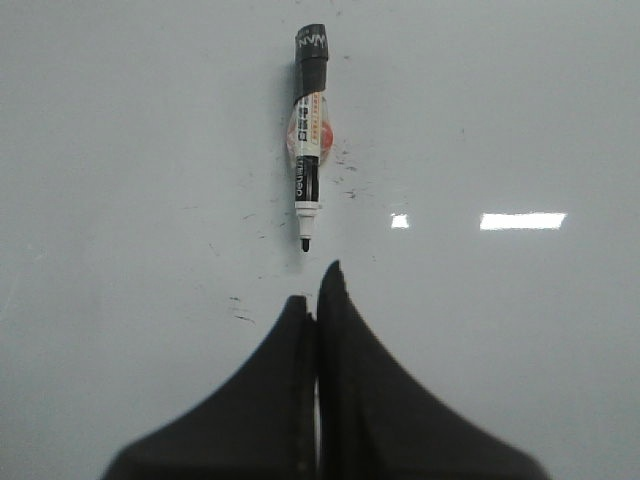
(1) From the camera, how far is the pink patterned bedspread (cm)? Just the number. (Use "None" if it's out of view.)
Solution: None
(2) Check whether the camera can see a marker.
Solution: Yep
